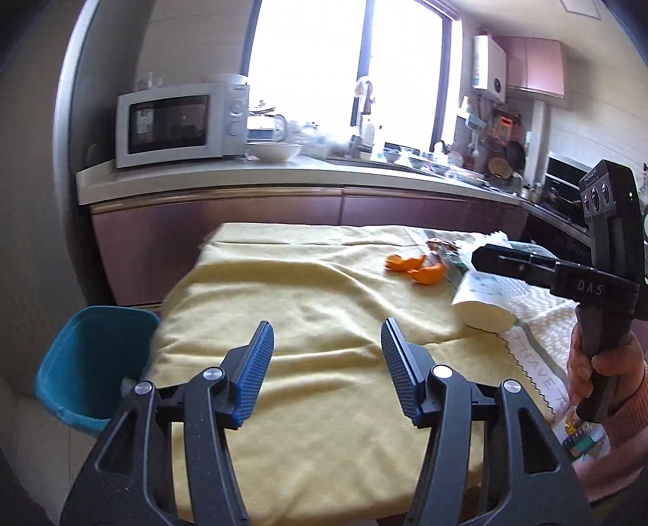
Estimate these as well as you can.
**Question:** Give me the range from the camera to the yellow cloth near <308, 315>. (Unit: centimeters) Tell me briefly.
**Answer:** 25.2 centimeters, roughly.

